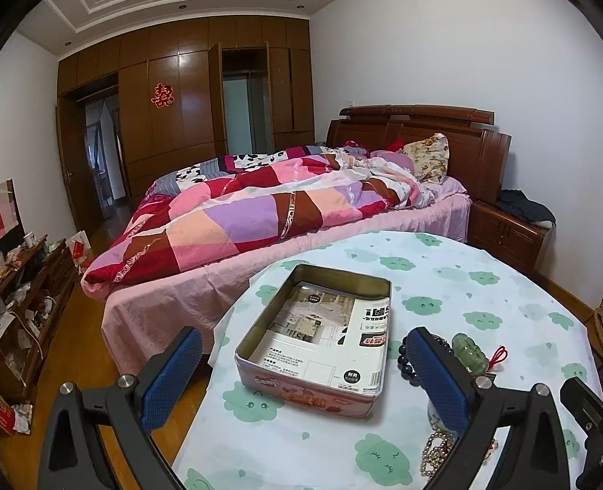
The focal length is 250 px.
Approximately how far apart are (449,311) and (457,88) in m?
1.930

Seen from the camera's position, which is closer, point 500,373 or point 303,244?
point 500,373

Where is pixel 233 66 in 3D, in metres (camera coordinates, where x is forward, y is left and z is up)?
(2.825, 0.990, 2.626)

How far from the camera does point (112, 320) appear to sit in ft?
1.971

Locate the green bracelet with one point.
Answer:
[467, 348]

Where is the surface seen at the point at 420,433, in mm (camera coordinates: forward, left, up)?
(172, -120, -187)

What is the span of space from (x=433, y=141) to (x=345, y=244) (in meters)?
1.426

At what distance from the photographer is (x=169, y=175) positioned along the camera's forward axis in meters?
1.702

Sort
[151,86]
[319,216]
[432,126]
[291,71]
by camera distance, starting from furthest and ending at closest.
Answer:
[291,71] → [151,86] → [432,126] → [319,216]

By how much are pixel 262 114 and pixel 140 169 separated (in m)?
1.841

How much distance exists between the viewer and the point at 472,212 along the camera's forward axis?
1257 millimetres

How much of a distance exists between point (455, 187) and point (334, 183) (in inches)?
33.72

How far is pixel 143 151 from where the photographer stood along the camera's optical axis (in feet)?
8.023

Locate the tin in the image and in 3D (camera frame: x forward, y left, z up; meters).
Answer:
(317, 334), at (0.310, -0.021, -0.118)

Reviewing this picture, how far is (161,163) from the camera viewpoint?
2622mm

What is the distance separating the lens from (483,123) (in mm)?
1176

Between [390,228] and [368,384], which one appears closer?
[368,384]

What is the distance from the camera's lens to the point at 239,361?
0.218 m

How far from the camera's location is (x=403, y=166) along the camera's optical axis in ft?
4.636
